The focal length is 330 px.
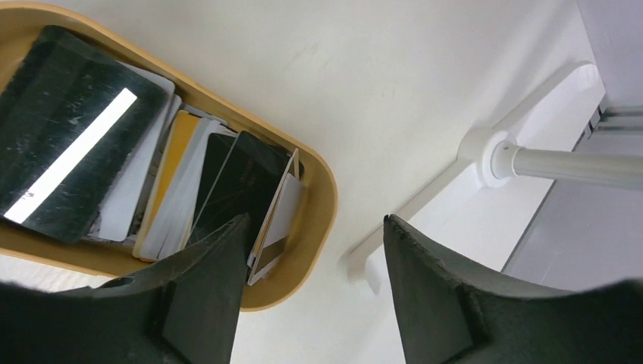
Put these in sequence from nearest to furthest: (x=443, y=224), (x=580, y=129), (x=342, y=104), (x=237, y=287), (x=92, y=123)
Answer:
(x=237, y=287) < (x=92, y=123) < (x=342, y=104) < (x=443, y=224) < (x=580, y=129)

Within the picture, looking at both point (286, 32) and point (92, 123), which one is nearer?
point (92, 123)

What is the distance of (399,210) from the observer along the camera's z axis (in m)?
0.288

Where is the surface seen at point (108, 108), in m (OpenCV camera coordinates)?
(-0.099, -0.035, 0.152)

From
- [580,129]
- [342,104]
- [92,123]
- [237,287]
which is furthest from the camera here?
[580,129]

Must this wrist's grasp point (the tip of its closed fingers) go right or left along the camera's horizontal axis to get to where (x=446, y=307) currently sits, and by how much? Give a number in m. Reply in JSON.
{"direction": "right", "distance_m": 0.031}

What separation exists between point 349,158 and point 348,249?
0.074 metres

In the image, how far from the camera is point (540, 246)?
41.9cm

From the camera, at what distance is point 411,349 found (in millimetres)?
105

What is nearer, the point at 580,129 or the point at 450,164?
the point at 450,164

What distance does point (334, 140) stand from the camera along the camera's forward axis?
0.248 metres

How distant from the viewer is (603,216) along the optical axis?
0.402 metres

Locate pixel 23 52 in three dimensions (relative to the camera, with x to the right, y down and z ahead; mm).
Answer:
(-131, -58, 144)

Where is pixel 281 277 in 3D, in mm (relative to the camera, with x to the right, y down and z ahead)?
(-24, 59, 206)

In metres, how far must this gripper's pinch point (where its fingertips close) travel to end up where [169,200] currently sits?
0.083

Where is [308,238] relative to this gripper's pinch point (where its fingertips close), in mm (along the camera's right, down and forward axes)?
(-5, 19, 63)

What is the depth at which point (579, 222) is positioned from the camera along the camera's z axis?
415mm

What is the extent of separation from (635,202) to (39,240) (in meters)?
0.558

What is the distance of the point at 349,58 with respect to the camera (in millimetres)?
244

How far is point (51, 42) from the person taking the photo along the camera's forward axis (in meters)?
0.141

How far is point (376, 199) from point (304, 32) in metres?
0.140

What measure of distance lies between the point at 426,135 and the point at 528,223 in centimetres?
22.7

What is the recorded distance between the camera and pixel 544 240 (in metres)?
0.422

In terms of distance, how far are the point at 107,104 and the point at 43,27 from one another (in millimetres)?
38

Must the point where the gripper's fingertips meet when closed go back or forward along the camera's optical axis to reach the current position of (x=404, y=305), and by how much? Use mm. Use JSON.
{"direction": "back", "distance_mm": 37}

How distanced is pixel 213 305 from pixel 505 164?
0.280 metres

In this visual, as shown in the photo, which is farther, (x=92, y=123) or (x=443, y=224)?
(x=443, y=224)
